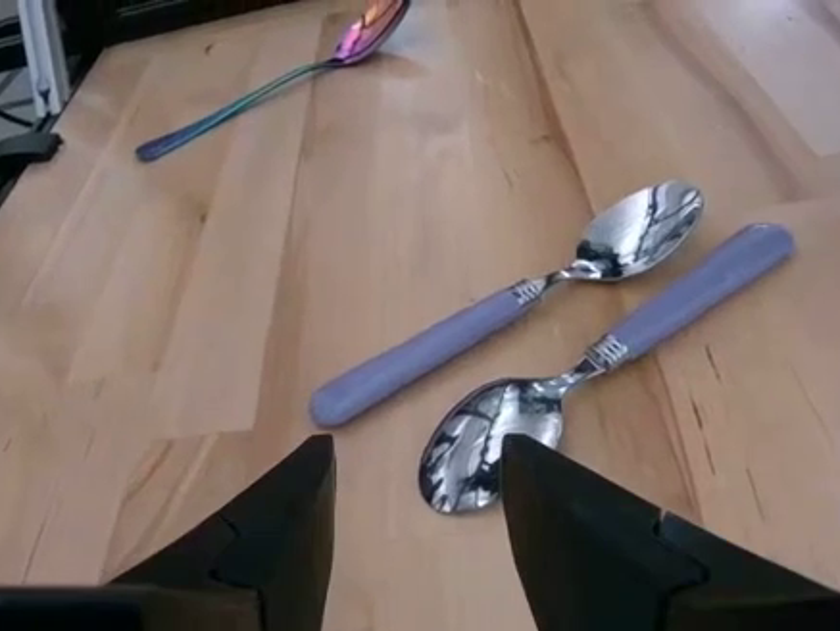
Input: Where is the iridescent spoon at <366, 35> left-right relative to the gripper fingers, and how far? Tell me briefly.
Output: Approximately 13 mm to the left.
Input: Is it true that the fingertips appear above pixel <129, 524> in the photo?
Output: Yes.
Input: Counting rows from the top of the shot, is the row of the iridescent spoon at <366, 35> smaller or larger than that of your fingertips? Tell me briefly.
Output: The row number is smaller for the iridescent spoon at <366, 35>.
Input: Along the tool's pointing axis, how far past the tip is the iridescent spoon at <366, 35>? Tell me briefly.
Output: Looks like 348 mm.
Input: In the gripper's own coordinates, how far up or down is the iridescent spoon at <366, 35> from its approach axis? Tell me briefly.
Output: I'd say 104 mm up.
